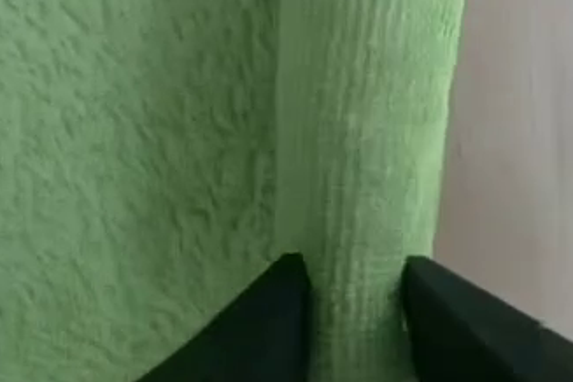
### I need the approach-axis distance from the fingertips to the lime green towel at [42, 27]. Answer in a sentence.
The along-axis distance from the fingertips to the lime green towel at [42, 27] works out to 0.02 m.

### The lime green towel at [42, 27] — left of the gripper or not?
yep

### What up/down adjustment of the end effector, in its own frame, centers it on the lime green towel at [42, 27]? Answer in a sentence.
For the arm to point straight at the lime green towel at [42, 27], its up/down shift in the end effector's frame is 0.05 m up.

